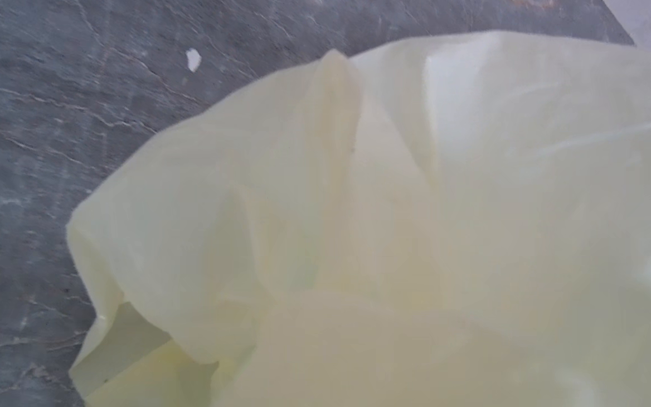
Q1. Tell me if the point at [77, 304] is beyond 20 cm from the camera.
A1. Nope

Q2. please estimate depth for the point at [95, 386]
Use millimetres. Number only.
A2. 125

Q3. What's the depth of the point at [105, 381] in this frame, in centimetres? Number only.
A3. 12.6

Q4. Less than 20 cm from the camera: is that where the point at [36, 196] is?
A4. Yep

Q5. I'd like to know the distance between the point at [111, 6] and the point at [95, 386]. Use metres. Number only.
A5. 0.147

